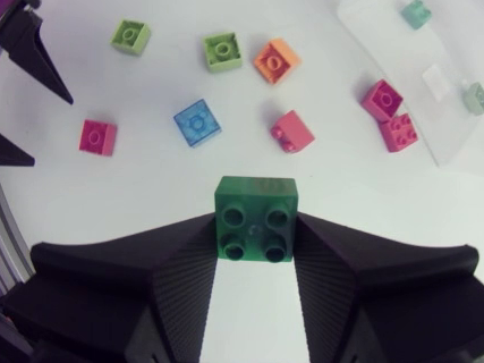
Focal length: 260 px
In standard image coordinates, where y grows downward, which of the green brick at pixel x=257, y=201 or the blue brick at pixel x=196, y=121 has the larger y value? the green brick
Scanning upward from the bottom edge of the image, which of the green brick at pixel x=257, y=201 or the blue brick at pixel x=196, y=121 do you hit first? the green brick
